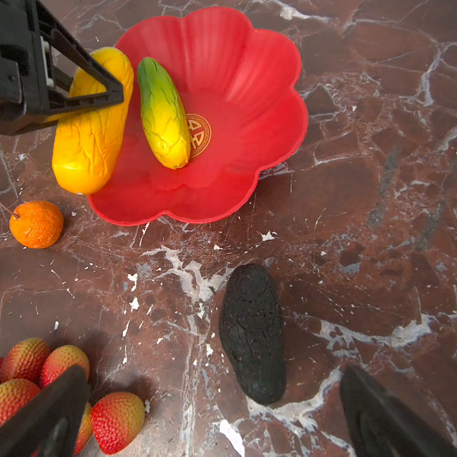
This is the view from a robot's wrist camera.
Moving from the tangerine near 36,221 to the dark avocado, does the horizontal pixel coordinate increase? -> yes
If the arm jogs its gripper a bit to the left in the camera image, does that move it toward or away from the tangerine near 36,221? -> toward
From the camera's view, can you rule out the dark avocado being to the left of the yellow fruit near 89,134? -> yes
If the photo were read like a map with north at the top, which of the tangerine near 36,221 or the dark avocado would be further north? -> the tangerine
